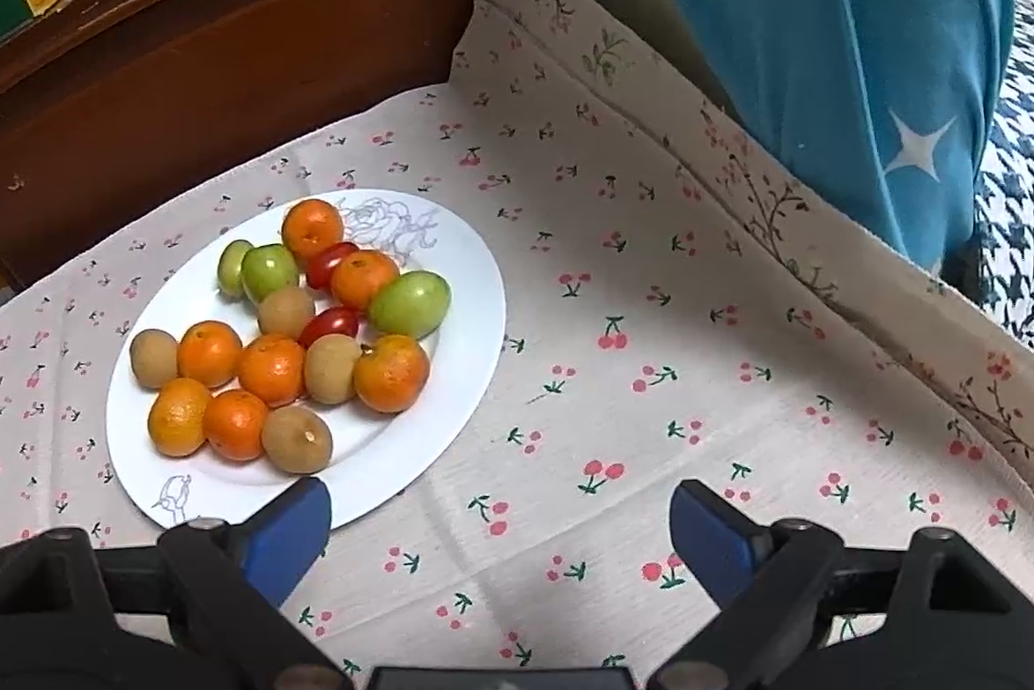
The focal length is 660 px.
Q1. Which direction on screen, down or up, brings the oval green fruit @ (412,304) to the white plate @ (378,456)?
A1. Down

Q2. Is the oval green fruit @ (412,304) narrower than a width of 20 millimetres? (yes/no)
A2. No

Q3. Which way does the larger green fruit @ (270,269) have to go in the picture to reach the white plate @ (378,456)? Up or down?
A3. Down

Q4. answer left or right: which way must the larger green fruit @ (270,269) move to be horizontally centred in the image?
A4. Right

